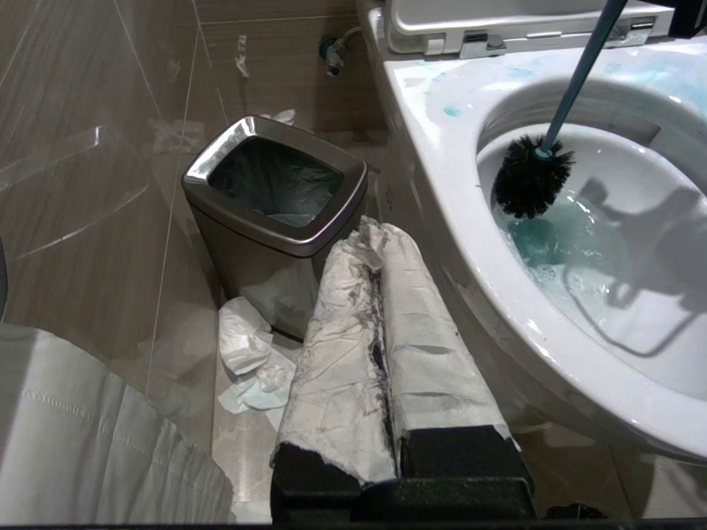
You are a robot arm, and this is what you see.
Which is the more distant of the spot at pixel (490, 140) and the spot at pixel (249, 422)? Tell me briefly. The spot at pixel (249, 422) is deeper.
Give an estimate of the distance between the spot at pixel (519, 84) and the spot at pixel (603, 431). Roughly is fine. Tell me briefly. About 15 inches.
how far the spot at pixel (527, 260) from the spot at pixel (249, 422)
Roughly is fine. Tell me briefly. Roughly 20 inches.
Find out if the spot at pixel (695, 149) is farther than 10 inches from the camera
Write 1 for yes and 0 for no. 1
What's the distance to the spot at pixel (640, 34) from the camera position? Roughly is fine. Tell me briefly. That's 24 inches.
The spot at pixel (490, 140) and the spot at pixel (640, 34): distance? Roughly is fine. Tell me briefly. 9 inches or so.
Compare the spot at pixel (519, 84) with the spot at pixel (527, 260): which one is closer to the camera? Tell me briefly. It looks like the spot at pixel (519, 84) is nearer.
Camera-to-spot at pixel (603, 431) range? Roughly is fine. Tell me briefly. 16 inches or so.
